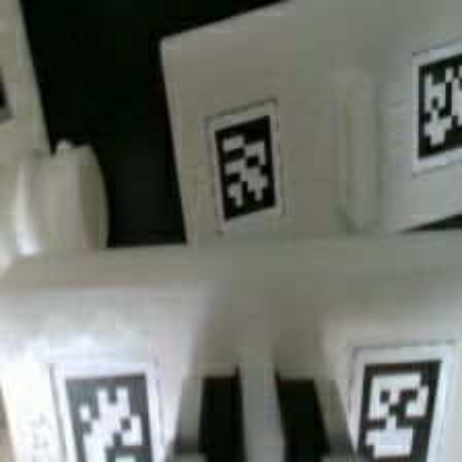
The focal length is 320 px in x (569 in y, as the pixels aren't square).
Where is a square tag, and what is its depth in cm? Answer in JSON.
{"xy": [244, 145], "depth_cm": 11.9}
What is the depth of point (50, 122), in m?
0.12
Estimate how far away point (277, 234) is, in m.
0.13
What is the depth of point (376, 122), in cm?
10.2
